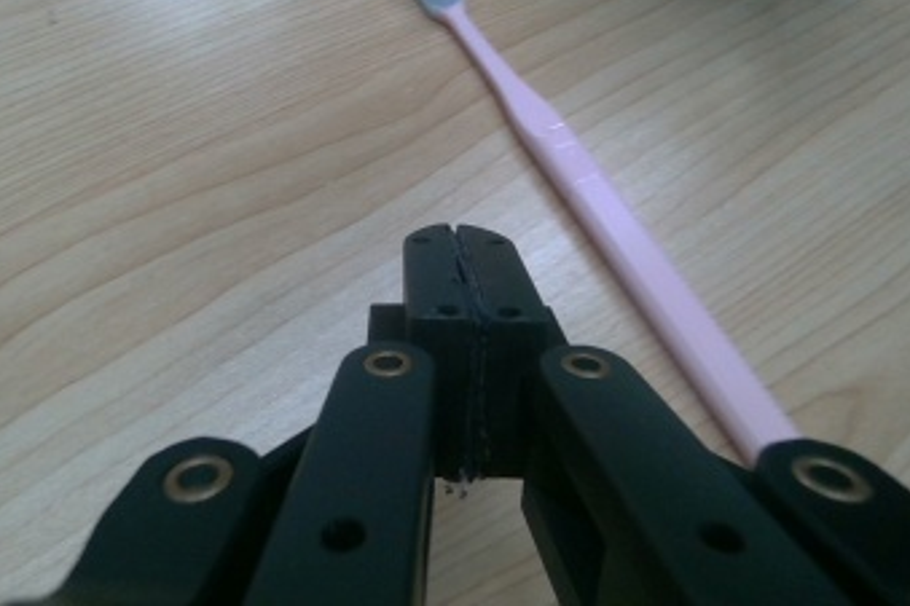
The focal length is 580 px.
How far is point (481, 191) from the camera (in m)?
0.157
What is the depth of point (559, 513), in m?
0.075
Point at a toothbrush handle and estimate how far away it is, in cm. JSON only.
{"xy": [734, 392], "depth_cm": 13.2}
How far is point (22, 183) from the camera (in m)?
0.151
